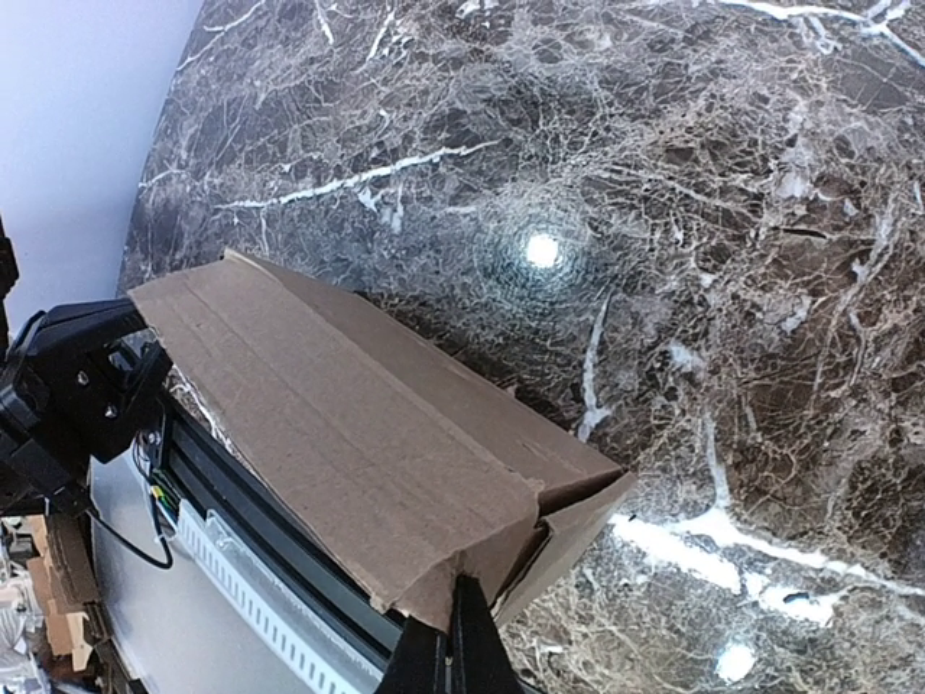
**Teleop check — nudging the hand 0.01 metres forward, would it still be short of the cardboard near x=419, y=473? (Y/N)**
Y

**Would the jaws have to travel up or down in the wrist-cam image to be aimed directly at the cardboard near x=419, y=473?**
up

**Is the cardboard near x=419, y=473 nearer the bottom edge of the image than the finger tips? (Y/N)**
N

